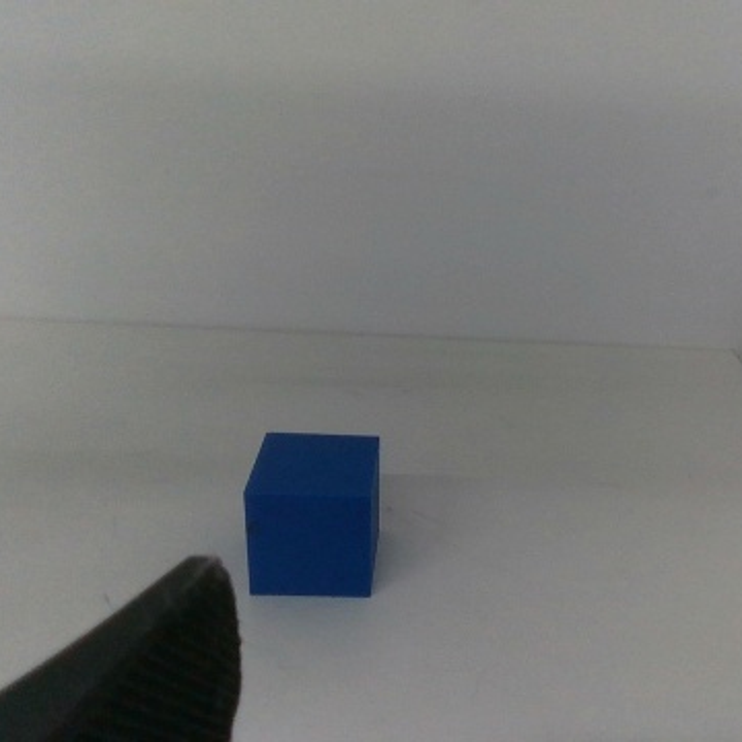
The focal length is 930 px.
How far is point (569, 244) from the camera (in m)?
0.639
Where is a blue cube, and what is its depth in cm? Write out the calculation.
Position in the image: (314, 485)
Opposite edges: (310, 593), (313, 435)
Size in the image = sqrt((313 - 310)**2 + (593 - 435)**2) = 158 px
Actual size ~ 6.8 cm
Distance from the camera = focal length * actual size / size in the image = 930 * 6.8 / 158 = 40.0 cm
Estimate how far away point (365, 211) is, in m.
0.628
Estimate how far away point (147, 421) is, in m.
0.529
